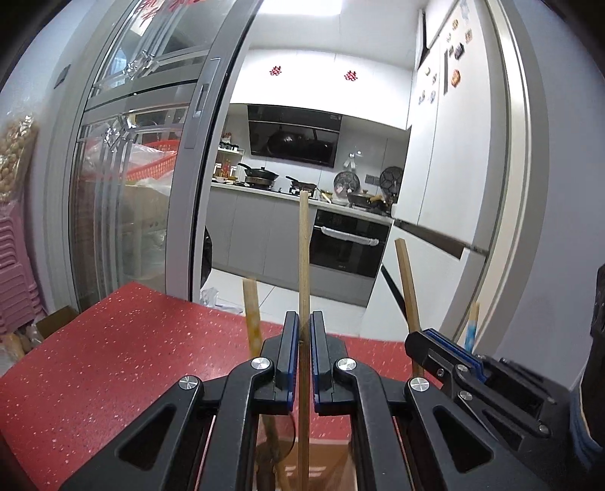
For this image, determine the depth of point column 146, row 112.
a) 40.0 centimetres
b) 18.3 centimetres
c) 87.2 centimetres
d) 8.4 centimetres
a) 40.0 centimetres
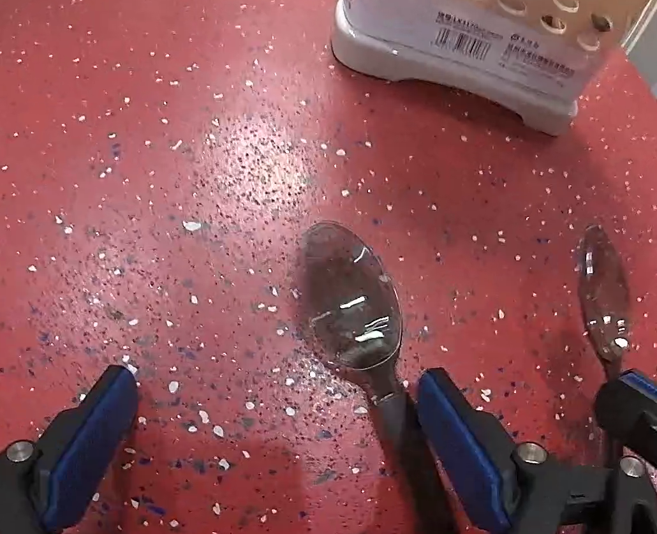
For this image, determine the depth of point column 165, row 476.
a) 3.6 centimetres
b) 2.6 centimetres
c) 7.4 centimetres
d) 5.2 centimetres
c) 7.4 centimetres
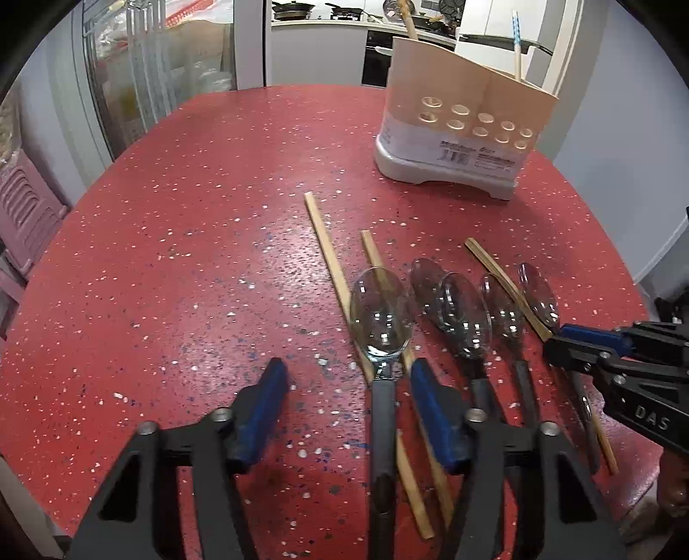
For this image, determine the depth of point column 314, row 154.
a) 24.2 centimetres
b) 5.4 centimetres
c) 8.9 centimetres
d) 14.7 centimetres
a) 24.2 centimetres
